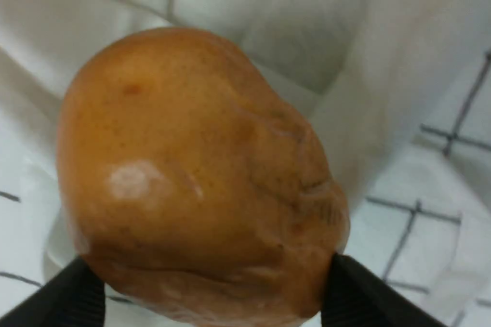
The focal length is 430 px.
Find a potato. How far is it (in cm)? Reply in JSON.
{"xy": [193, 183], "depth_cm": 8.4}
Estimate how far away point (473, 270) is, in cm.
21.2
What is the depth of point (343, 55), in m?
0.180
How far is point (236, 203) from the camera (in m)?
0.087
